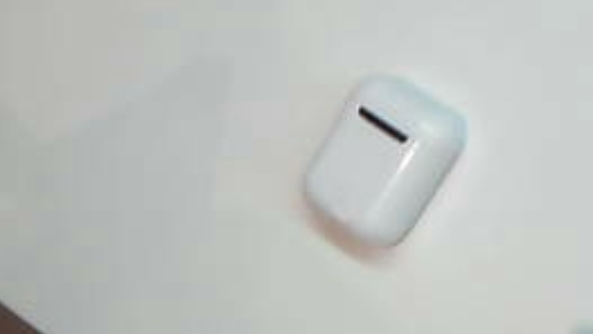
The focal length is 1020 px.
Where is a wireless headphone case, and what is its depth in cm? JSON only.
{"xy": [382, 154], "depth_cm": 34.8}
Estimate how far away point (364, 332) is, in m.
0.365
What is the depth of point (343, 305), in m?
0.370
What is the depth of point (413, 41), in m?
0.375
